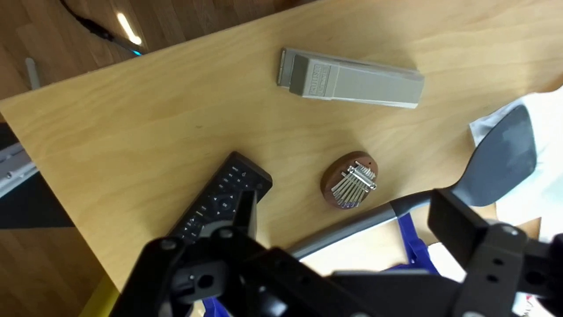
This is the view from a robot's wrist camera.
1. Estimate the real-world distance between the pale wooden worktop located at x=175, y=109 and the round brown thumb piano located at x=350, y=180. (Unit: m)
Roughly 0.197 m.
2. Judging by the image, how wide do you think the round brown thumb piano located at x=350, y=180 is? (Unit: m)
Roughly 0.069 m.
3. Which of these is closer to the viewer: the long grey stapler located at x=361, y=79 or the pale wooden worktop located at x=175, y=109?
The long grey stapler.
